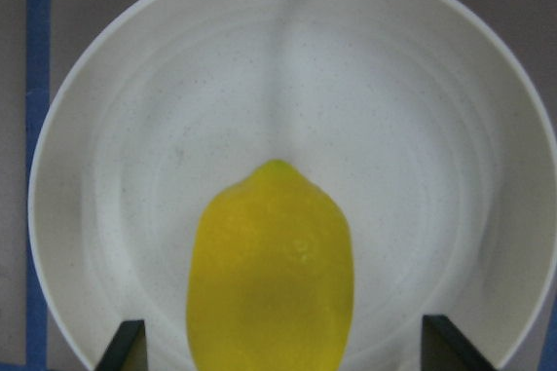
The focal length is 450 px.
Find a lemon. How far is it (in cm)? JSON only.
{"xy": [270, 296], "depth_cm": 13.6}
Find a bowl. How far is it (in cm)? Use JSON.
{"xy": [328, 62], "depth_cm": 17.6}
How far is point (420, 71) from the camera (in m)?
0.172
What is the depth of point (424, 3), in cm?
15.4
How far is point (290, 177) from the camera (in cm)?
15.2
